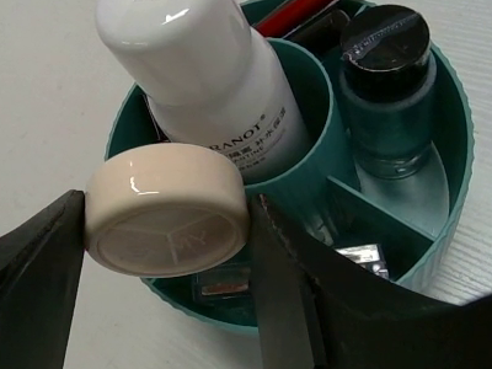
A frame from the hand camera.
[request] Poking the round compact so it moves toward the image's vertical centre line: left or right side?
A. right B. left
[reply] B
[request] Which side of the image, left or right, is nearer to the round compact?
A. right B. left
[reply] B
